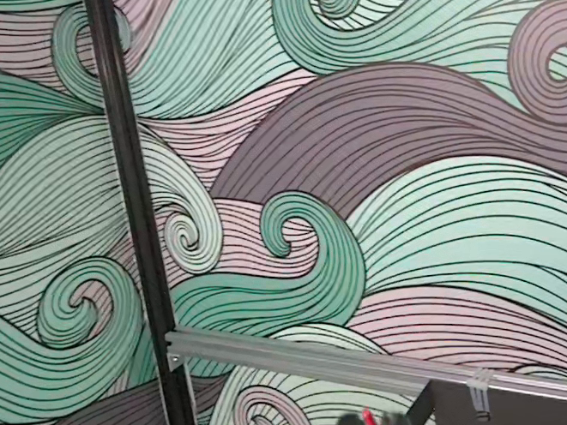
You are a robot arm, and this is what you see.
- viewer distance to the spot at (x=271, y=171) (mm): 800
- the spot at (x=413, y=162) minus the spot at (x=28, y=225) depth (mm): -182
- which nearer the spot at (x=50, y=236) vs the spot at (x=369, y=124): spot at (x=369, y=124)
